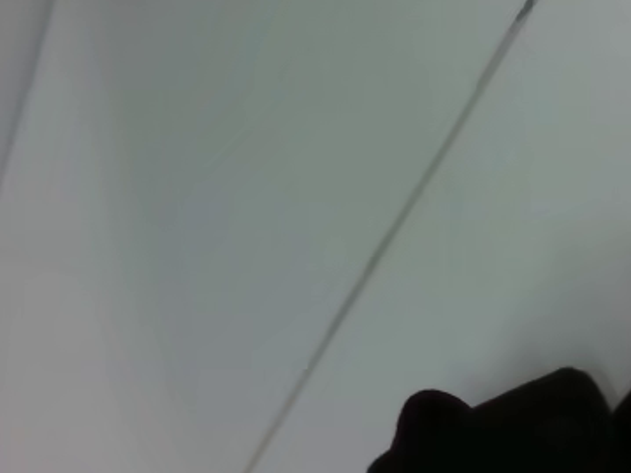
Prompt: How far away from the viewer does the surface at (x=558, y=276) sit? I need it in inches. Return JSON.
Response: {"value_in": 11.6}

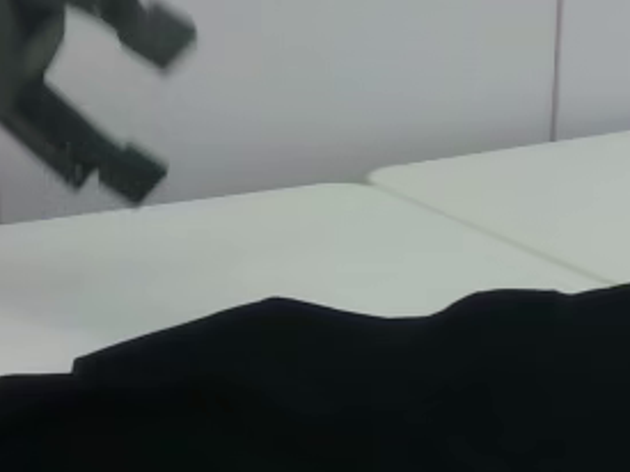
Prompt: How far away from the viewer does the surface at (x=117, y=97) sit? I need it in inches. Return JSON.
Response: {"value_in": 34.1}

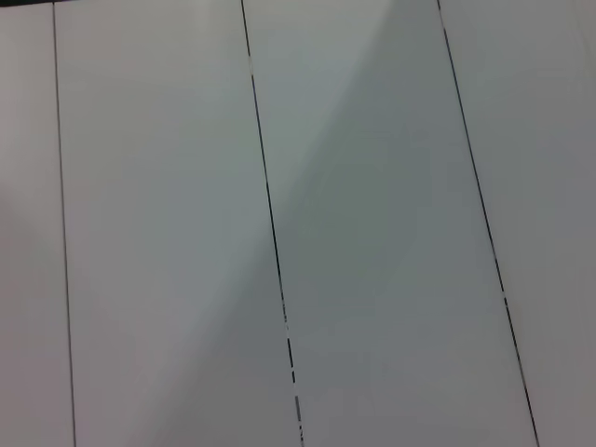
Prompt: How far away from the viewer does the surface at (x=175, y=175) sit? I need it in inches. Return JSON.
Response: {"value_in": 39.9}

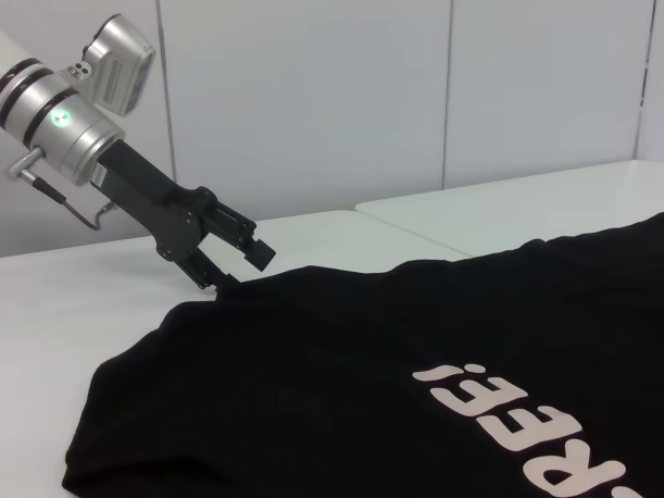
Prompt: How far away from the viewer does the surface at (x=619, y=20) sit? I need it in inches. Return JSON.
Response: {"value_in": 42.3}

